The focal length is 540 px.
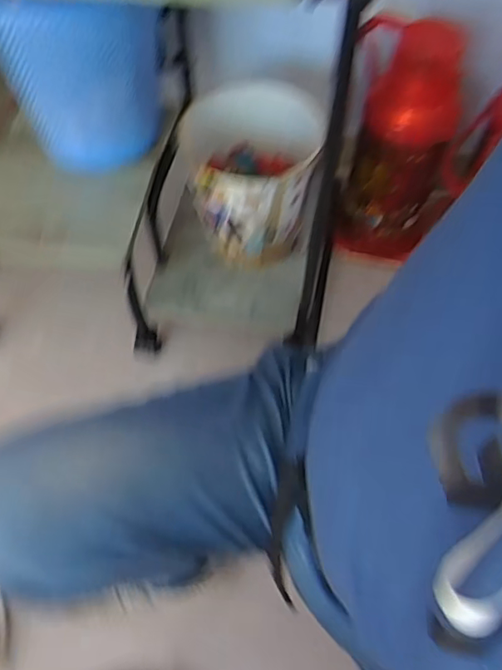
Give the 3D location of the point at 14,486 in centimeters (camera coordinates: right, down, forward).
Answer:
(-18.2, 11.7, 41.4)

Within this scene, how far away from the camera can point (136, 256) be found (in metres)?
0.871

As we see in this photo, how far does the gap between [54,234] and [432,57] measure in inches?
23.93

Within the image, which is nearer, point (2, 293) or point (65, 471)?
point (65, 471)

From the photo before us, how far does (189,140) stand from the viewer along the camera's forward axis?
84.9 centimetres

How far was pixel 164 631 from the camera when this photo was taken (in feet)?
2.561

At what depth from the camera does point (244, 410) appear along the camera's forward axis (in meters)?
0.515

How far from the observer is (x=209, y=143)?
2.845 ft

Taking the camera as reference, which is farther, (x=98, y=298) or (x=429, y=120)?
(x=98, y=298)

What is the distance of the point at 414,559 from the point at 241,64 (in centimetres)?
83.9

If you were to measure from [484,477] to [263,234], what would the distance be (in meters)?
0.643

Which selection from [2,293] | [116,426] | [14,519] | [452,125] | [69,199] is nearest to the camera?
[14,519]

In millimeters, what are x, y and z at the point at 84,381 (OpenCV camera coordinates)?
(-320, 90, 1032)

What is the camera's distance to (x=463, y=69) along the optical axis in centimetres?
83.0

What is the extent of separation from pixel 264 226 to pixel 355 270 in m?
0.301

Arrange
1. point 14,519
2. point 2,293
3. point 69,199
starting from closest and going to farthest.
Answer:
1. point 14,519
2. point 69,199
3. point 2,293

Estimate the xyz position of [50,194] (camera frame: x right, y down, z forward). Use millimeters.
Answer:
(-284, -198, 760)

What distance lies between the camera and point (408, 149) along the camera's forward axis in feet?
2.793

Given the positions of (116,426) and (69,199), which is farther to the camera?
(69,199)

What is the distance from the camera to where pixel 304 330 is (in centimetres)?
89.4

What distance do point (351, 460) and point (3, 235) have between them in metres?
0.604

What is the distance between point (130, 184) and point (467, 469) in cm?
68.5

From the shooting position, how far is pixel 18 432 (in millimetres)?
432
